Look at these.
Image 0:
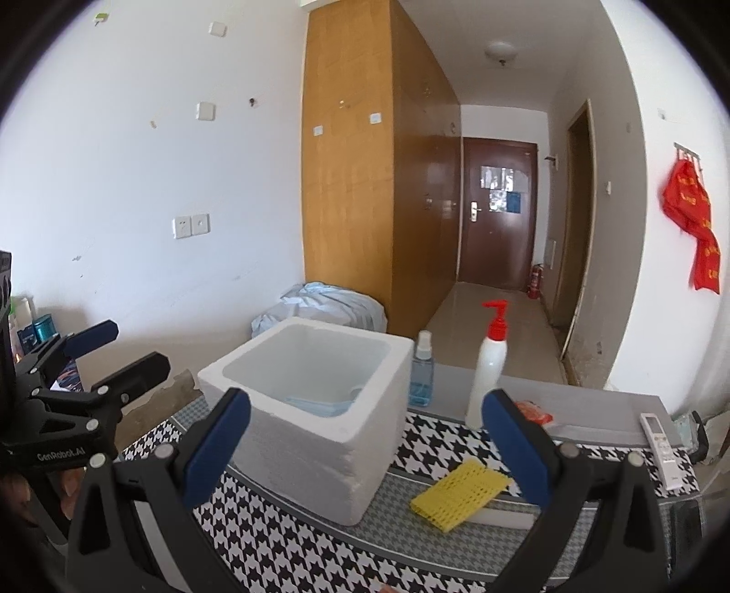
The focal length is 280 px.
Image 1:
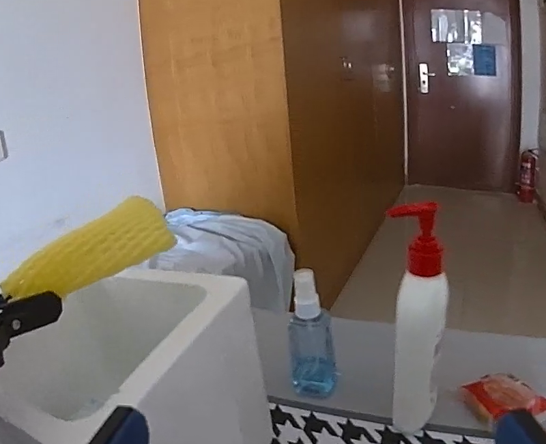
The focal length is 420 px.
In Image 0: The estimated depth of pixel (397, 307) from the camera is 1.63 metres.
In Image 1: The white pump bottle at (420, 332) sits 0.28 metres from the camera.
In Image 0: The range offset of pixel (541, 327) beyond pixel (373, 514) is 2.09 metres.
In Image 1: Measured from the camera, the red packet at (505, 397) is 0.30 metres away.
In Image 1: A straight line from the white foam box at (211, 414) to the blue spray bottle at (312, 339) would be 0.15 metres long.
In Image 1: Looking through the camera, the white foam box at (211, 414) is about 0.24 metres away.
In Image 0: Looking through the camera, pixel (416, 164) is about 1.55 metres away.
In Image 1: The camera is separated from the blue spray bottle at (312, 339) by 0.37 metres.
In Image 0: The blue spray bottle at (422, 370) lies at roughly 0.42 metres from the camera.
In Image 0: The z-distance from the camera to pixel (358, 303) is 1.47 metres.
